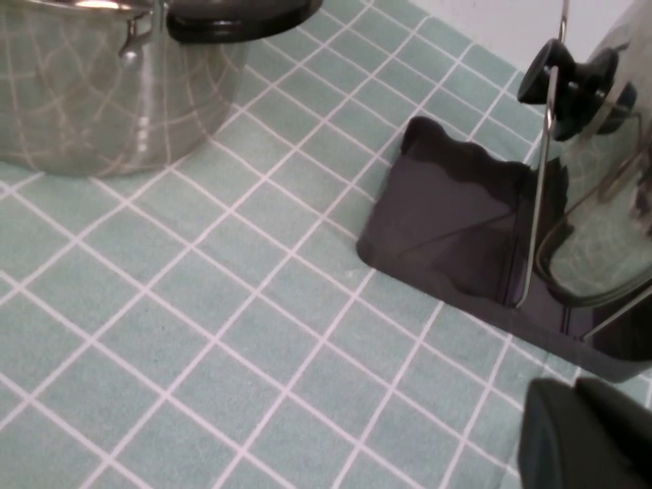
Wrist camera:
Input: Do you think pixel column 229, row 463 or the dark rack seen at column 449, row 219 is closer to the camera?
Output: Pixel column 229, row 463.
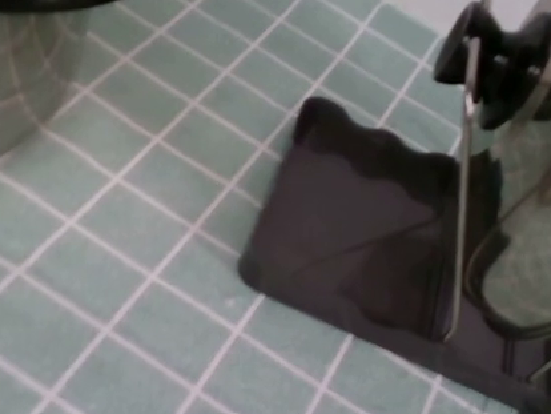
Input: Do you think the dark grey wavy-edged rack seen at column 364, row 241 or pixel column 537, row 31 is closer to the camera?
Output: Pixel column 537, row 31.
